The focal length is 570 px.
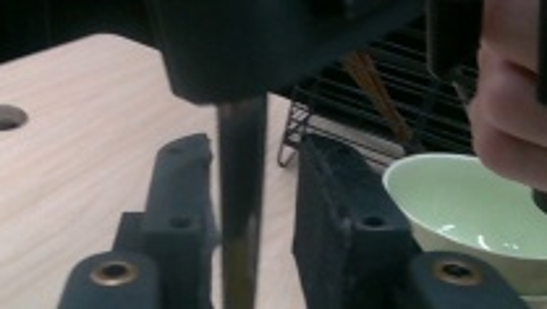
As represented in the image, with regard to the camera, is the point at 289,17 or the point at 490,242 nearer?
the point at 289,17

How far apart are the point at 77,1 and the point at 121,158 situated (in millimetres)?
1164

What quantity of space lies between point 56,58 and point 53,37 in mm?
1072

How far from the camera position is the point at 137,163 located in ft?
1.522

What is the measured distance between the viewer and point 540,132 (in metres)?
0.145

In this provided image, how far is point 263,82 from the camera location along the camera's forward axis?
0.071m

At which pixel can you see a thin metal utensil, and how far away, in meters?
(242, 226), 0.082 meters

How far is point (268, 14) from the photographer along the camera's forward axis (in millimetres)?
67

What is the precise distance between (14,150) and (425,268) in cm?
43.2

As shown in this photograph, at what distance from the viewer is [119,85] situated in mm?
580

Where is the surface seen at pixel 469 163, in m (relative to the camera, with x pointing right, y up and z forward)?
(0.132, -0.006, 0.407)

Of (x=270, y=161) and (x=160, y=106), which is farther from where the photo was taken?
(x=160, y=106)

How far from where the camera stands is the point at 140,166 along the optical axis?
1.508ft

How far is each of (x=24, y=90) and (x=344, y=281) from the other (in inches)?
20.60

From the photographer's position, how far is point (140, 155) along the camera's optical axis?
47.5cm

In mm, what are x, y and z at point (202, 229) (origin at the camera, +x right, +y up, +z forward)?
(-10, -10, 78)

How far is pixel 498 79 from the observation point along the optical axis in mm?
147

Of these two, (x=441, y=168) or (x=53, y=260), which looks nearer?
(x=53, y=260)
